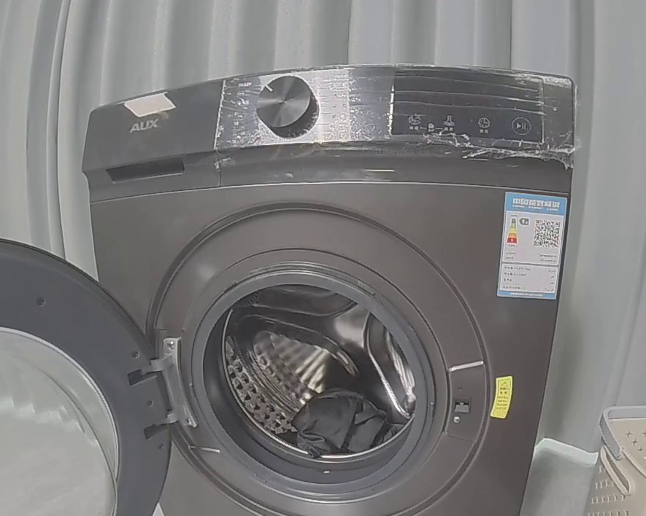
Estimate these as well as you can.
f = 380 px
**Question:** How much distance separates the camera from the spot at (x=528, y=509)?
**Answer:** 702 millimeters or so.

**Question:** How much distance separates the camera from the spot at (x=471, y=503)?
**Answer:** 415 millimeters or so.

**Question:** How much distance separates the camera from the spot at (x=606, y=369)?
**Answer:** 837 millimeters or so.

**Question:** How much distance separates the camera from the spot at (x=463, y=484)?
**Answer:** 415 millimeters or so.

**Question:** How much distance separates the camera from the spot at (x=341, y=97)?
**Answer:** 397 millimeters or so.

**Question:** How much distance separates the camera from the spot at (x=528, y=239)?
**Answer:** 359 millimeters or so.

